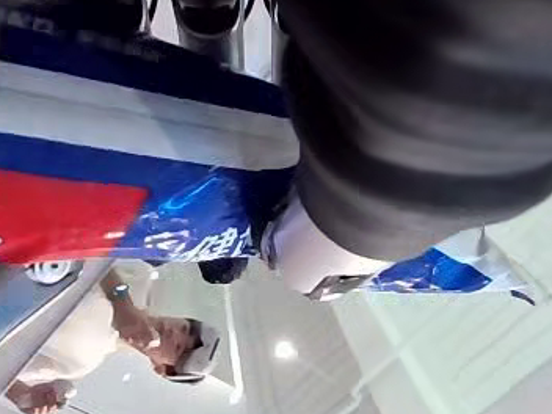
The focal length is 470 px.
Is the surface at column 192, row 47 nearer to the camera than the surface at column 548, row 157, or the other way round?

the surface at column 548, row 157

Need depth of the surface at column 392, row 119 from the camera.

approx. 60 mm

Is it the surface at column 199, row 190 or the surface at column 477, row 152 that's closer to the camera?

the surface at column 477, row 152

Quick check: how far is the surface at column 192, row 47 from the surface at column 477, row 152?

approx. 88 mm

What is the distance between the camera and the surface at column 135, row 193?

approx. 113 mm

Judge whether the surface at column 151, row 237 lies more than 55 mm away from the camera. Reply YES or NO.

YES

